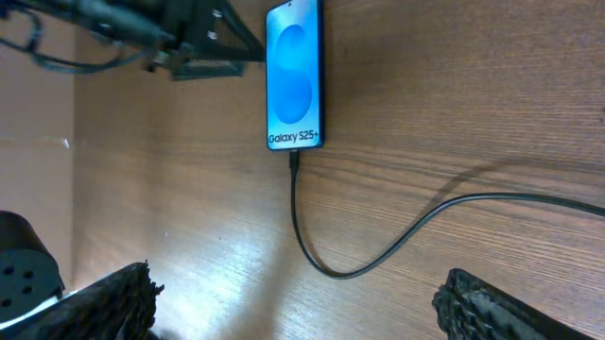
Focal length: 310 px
Relative to where the gripper currently aims, the phone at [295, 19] lies 7 millimetres to the left and 81 millimetres up.
